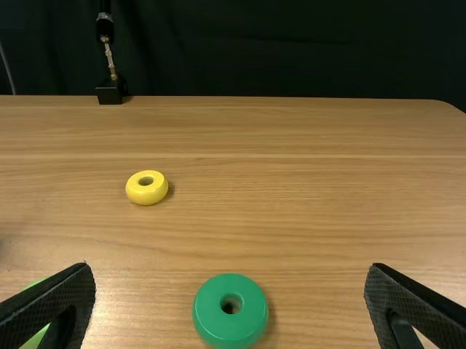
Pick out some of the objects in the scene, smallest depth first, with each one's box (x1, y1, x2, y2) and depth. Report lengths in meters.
- light green object: [192, 273, 269, 349]; 0.222 m
- yellow ring: [125, 170, 168, 206]; 0.323 m
- black metal stand: [95, 76, 128, 105]; 0.550 m

